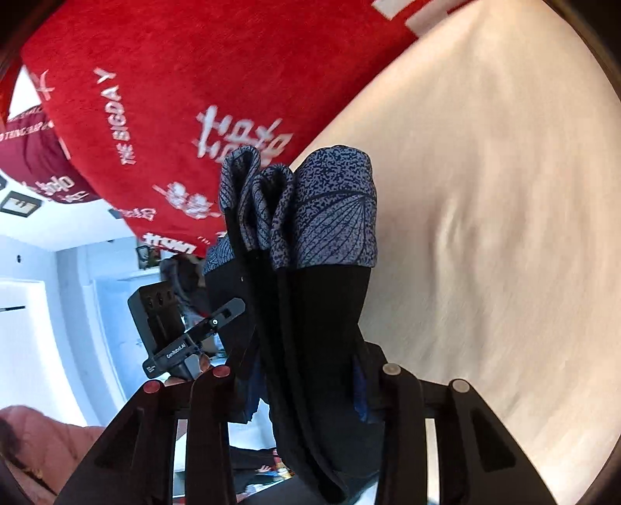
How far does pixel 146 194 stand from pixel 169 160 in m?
0.291

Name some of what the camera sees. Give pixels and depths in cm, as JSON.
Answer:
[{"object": "waistband", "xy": [334, 210], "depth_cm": 9.2}, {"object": "pants", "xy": [311, 330], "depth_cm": 9.1}, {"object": "cream sheet", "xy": [485, 233], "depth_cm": 11.7}]

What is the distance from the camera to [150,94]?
195mm

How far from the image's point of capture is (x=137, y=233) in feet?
3.587

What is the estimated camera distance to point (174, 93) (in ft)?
0.643

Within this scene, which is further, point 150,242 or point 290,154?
point 150,242

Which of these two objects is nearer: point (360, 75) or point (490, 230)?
point (490, 230)

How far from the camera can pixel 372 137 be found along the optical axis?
0.200 m

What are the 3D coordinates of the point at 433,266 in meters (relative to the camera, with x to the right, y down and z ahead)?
(0.090, 0.001, 0.151)

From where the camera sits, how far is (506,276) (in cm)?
10.4

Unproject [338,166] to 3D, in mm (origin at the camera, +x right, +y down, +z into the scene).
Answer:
(14, -42, 95)

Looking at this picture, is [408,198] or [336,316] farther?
[408,198]

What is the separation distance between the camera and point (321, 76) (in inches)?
6.84

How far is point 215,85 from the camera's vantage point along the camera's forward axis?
185 millimetres

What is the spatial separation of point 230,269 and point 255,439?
377.4 cm

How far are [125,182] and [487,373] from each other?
781mm

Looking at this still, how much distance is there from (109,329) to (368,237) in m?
3.984

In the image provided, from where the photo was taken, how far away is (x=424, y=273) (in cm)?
16.0
